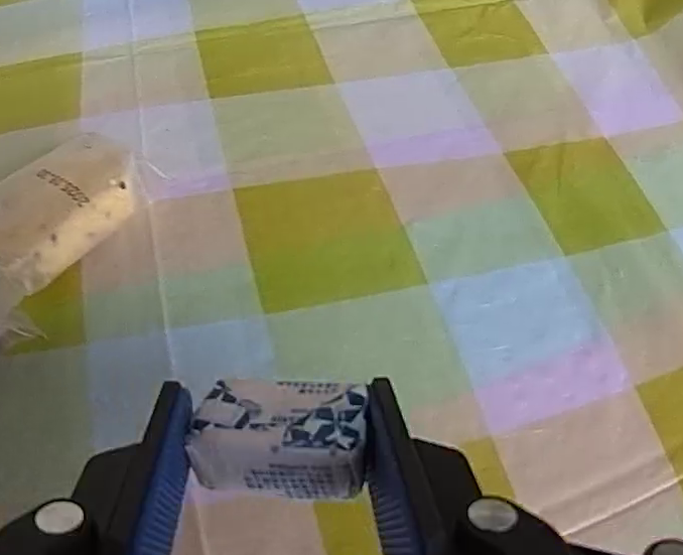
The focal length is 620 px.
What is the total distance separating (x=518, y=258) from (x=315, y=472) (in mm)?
137

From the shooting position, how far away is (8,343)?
0.571 feet

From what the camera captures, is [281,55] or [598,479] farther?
[281,55]

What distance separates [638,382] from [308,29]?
21.5cm

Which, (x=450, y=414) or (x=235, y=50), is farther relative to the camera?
(x=235, y=50)

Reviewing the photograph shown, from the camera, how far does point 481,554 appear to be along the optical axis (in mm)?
75

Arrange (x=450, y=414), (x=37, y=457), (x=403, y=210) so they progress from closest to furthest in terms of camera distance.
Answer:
(x=37, y=457)
(x=450, y=414)
(x=403, y=210)

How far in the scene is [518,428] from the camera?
0.583 ft

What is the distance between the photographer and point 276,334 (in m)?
0.188

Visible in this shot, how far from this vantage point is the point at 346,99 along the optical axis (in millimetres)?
259

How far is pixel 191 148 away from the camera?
0.233 metres

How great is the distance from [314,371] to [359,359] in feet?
0.046

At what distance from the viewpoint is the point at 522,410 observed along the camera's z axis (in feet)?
0.595

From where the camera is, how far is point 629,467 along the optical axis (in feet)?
0.566

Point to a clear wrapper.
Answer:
[43,225]

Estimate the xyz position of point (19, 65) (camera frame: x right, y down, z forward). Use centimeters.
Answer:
(-15.3, -10.1, 25.6)

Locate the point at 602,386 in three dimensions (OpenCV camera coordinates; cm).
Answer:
(8.6, 3.6, 18.9)
